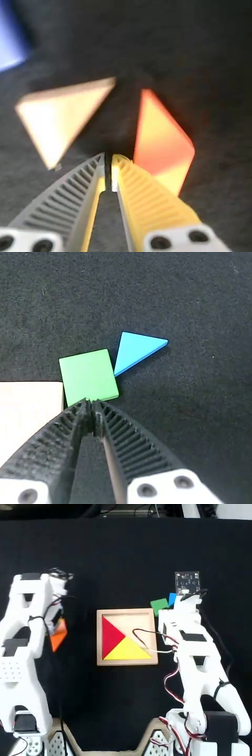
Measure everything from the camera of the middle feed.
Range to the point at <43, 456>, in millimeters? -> About 88mm.
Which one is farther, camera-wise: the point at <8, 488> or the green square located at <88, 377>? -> I think the green square located at <88, 377>.
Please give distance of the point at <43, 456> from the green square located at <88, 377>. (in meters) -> The distance is about 0.082m.
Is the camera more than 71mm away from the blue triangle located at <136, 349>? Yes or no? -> yes
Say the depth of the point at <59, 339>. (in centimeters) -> Somewhere near 18.0cm.
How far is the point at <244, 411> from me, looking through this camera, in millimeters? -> I'd estimate 175mm.
